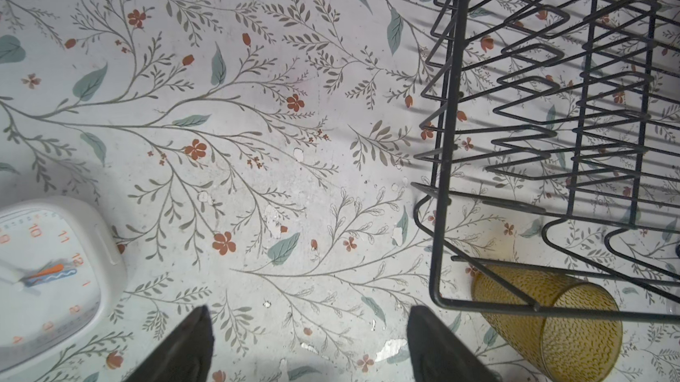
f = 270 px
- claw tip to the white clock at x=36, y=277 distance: 7.7in
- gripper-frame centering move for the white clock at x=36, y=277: 7.0in left, 1.9in down
